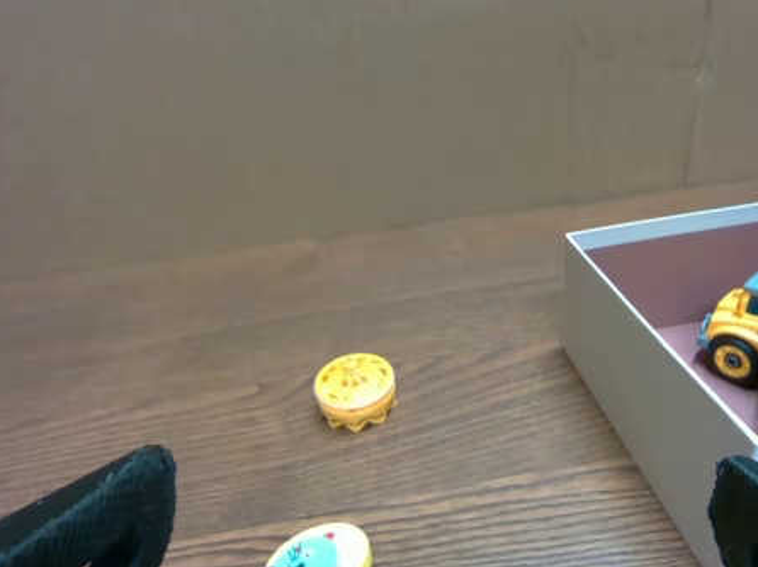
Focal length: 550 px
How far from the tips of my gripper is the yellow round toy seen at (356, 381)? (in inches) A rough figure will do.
Roughly 10 inches
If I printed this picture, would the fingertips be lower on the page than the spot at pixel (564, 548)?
No
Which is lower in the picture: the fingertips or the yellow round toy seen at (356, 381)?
The fingertips
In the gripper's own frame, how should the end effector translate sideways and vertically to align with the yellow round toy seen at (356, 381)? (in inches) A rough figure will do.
Left by 2 inches and down by 5 inches
